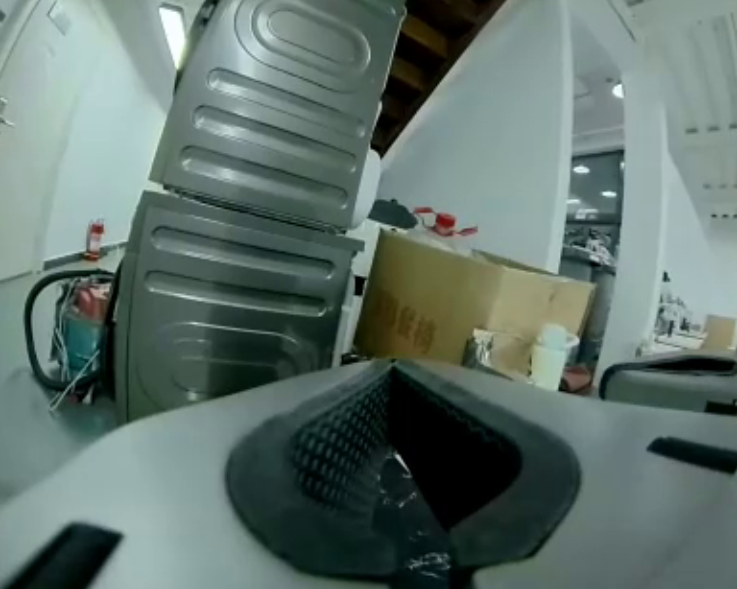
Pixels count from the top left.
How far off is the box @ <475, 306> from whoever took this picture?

65.1 centimeters

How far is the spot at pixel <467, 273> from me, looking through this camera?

67.3 centimeters

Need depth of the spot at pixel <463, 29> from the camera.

122.6 centimeters

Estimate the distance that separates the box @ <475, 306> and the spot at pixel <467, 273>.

8.1 centimeters

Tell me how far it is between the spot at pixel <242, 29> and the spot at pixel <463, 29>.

153.8 centimeters

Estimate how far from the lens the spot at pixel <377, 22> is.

57.5 centimeters

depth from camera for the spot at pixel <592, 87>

256.9 centimeters

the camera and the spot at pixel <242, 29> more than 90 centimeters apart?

no

